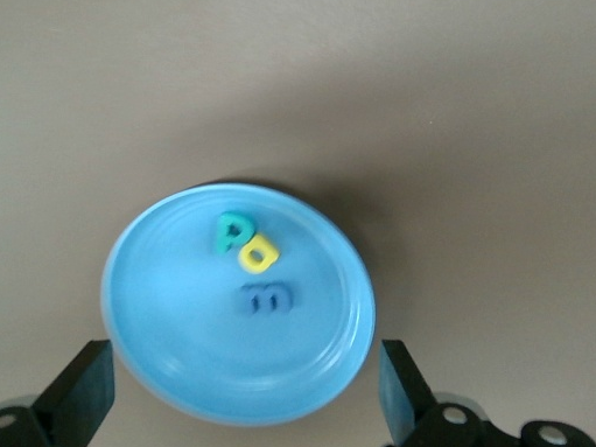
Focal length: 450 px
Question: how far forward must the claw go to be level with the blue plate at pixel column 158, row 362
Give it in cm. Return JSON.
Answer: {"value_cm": 18.0}

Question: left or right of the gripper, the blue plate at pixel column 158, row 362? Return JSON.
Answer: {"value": "left"}

